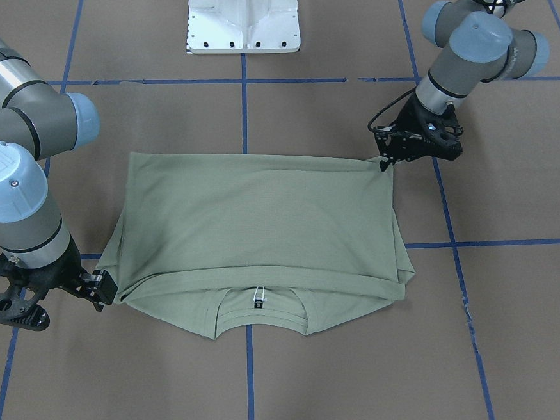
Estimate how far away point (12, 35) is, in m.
1.025
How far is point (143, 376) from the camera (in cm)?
73.8
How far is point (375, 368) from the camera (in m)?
0.757
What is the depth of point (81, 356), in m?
0.748
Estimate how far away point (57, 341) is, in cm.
75.3
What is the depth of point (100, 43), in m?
1.022
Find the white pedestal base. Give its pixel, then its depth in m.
(235, 5), 0.976 m
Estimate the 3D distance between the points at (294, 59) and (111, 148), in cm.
45.5
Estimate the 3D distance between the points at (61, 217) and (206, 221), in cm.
33.2
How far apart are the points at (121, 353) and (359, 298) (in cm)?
42.4
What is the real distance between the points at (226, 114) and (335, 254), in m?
0.384
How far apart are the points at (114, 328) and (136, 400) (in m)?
0.125
